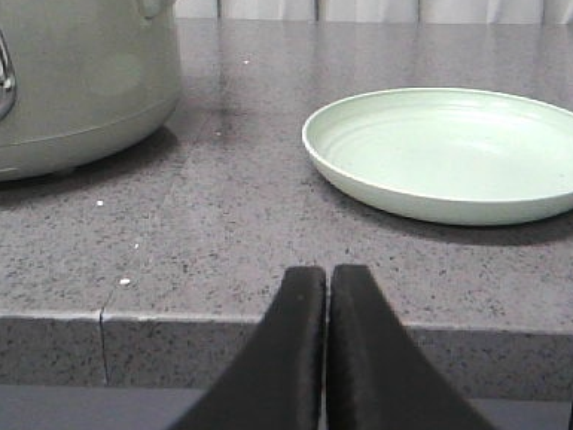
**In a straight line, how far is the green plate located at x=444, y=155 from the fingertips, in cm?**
39.0 cm away.

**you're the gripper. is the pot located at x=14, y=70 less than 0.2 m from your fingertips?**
no

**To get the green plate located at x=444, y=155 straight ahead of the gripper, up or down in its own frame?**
Go down.

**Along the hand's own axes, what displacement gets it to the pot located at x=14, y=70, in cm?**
Move 17.0 cm left, 4.3 cm down and 29.8 cm forward.

